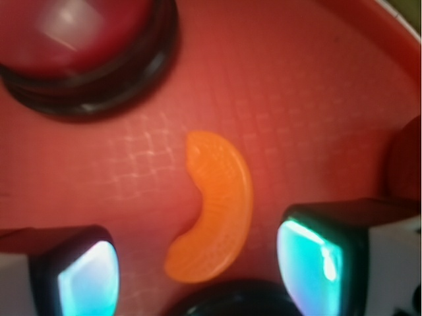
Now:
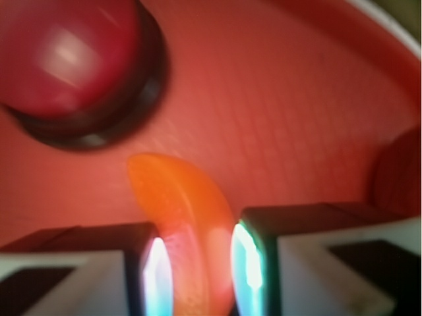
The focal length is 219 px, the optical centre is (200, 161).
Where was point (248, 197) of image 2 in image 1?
[260, 178]
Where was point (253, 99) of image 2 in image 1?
[268, 75]
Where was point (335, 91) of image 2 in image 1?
[349, 74]
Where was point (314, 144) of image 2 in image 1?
[328, 126]
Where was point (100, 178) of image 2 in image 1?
[98, 152]
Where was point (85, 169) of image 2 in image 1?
[81, 142]
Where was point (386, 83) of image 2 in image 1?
[396, 71]
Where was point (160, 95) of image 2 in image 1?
[169, 64]
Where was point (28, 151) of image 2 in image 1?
[16, 121]
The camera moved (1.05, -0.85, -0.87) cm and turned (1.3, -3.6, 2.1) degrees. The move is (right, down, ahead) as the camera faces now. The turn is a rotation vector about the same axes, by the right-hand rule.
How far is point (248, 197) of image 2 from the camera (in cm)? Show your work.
Match in image 1: (260, 178)
Lens distortion: small
With the camera's turn undone = (260, 178) rotated by (-1.3, 3.6, -2.1) degrees = (276, 181)
Shift in x = 276 - 248 = 28 px
Pixels from centre = 276 - 200 = 76 px
Depth = (focal length * move right - pixels from centre * move ahead) / shift = (219 * 1.05 - 76 * (-0.87)) / 28 = (229.95 - (-66.12)) / 28 = 296.07 / 28 = 10.6 cm
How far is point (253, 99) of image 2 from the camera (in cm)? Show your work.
Match in image 1: (268, 75)
Lens distortion: small
With the camera's turn undone = (268, 75) rotated by (-1.3, 3.6, -2.1) degrees = (280, 76)
Shift in x = 280 - 253 = 27 px
Pixels from centre = 280 - 200 = 80 px
Depth = (focal length * move right - pixels from centre * move ahead) / shift = (219 * 1.05 - 80 * (-0.87)) / 27 = (229.95 - (-69.6)) / 27 = 299.55 / 27 = 11.1 cm
